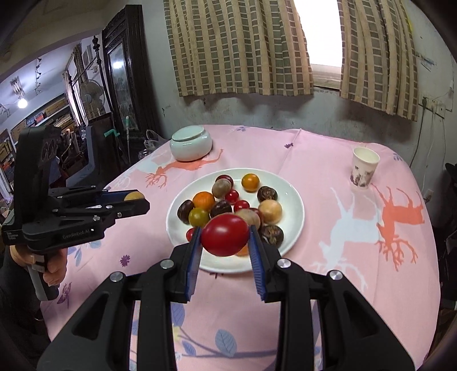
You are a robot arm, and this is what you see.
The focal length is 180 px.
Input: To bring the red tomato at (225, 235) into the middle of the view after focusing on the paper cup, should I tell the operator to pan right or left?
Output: left
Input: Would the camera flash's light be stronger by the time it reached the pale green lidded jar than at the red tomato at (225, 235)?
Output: no
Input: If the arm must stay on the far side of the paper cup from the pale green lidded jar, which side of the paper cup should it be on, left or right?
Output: right
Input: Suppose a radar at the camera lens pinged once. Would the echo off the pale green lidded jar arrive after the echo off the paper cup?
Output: yes
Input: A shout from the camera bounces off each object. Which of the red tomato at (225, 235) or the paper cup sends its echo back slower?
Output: the paper cup
